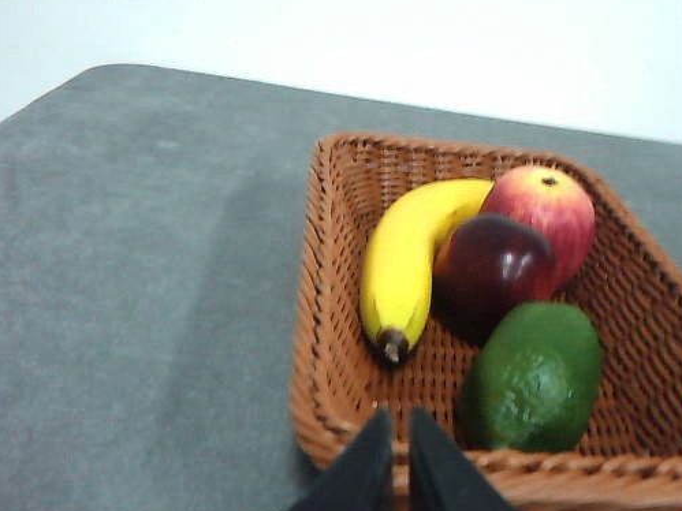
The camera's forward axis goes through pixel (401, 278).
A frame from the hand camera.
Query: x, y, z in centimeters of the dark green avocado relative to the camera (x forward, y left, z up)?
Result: (24.1, -5.2, -4.0)
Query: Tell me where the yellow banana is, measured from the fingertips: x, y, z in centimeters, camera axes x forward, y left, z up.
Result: (19.6, -0.5, 4.0)
